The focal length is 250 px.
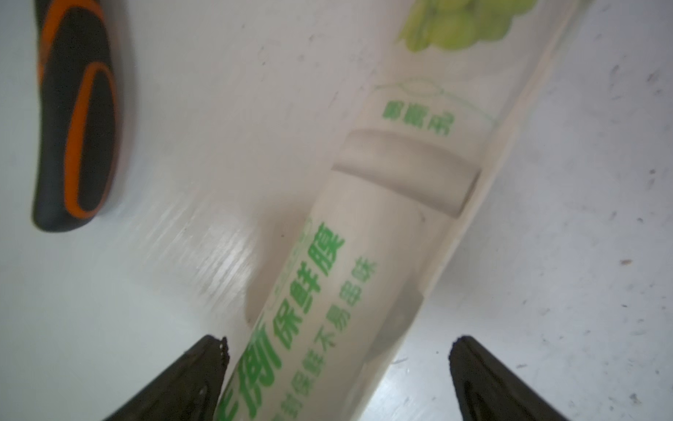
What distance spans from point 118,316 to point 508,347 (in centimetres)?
18.5

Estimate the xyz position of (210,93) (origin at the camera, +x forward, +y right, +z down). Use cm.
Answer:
(9.9, -5.1, -4.4)

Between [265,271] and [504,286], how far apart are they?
0.372 ft

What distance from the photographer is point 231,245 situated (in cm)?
10.7

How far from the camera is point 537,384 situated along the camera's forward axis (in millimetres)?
126

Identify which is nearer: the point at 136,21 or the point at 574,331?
the point at 136,21

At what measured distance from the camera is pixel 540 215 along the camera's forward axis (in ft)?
0.37

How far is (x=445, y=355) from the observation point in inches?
4.80

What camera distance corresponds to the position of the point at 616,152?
110 mm

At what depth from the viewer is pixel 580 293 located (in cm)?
11.9

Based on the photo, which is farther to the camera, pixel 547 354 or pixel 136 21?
pixel 547 354

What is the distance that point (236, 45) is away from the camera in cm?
9.6

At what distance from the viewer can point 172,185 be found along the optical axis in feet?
0.34

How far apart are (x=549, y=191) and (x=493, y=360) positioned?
0.257ft

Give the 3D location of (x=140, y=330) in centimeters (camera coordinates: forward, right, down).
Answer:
(11.1, -8.9, 5.1)

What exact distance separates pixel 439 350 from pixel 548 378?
6.1 cm

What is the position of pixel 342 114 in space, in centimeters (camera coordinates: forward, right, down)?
(10.0, 0.3, -3.7)

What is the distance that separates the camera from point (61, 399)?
115 millimetres

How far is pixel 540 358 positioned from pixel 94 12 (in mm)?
235

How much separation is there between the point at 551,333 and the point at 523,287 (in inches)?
1.16
